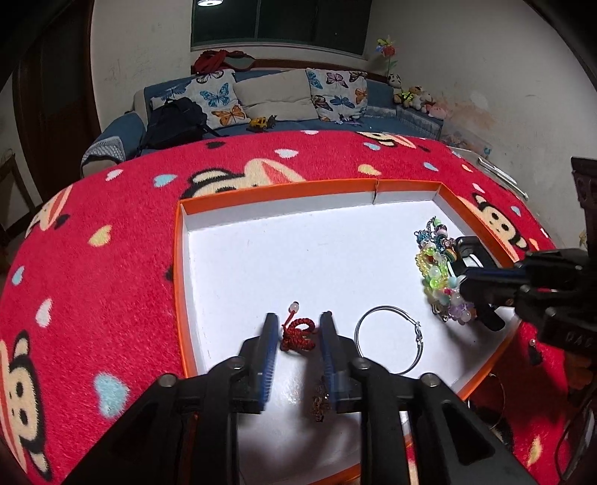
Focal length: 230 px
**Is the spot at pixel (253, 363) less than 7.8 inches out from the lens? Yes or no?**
Yes.

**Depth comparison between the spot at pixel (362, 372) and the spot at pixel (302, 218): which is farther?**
The spot at pixel (302, 218).

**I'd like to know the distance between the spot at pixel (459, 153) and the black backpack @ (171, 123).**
~51.9 inches.

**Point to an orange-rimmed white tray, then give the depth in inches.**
(261, 194), 6.9 inches

